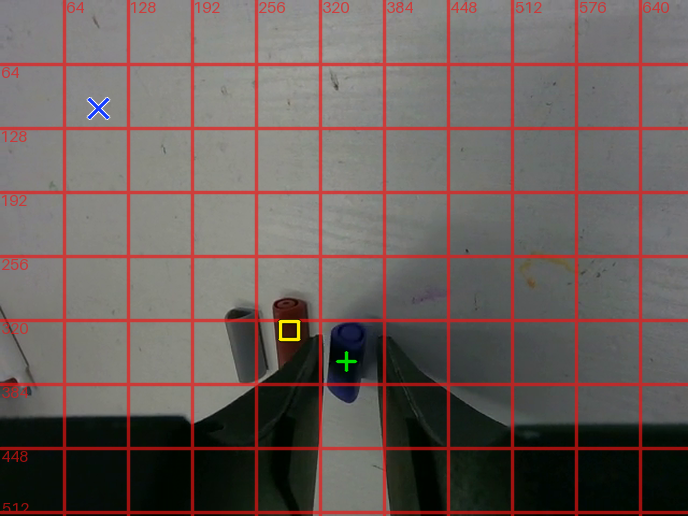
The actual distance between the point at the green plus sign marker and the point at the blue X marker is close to 14.8 cm.
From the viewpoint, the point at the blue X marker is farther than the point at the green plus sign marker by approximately 3.1 cm.
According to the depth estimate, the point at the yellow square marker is 15.8 cm from the camera.
